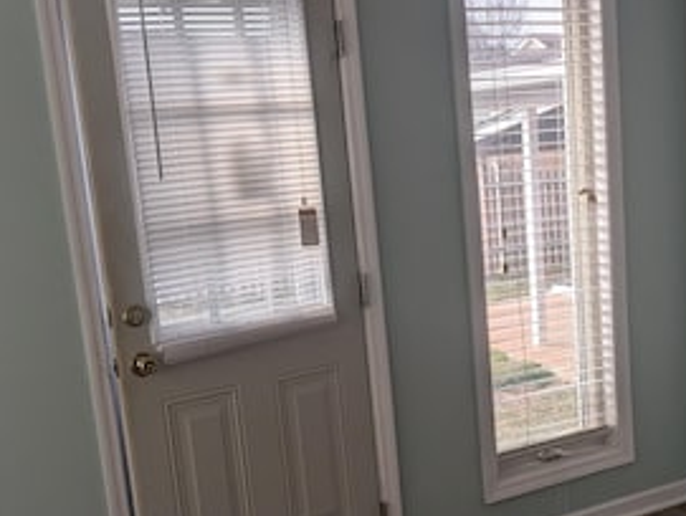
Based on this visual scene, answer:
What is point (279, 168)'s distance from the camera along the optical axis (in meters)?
3.45

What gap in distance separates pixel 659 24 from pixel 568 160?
2.16ft

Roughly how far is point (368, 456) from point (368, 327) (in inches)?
17.1

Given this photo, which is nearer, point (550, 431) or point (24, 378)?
point (24, 378)

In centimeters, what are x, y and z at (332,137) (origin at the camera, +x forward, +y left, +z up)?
(354, 3, 37)

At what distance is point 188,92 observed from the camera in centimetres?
330

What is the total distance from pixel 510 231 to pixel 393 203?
499 mm

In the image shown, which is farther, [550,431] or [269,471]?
[550,431]

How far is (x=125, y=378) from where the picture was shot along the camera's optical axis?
10.5ft

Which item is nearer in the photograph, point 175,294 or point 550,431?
point 175,294

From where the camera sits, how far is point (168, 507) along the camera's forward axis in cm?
327

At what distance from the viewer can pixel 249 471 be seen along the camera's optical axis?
11.2 ft

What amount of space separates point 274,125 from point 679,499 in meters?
2.29

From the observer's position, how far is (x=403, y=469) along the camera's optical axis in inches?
147

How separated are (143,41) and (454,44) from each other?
108 cm

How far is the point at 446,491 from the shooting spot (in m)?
3.81

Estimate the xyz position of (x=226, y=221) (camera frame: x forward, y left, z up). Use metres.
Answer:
(3.36, 0.34, 0.10)

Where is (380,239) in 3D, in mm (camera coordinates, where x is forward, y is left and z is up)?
(3651, -129, 59)

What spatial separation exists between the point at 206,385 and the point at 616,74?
1927 mm

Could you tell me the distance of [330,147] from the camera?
3539mm

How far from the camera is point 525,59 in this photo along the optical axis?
392 centimetres
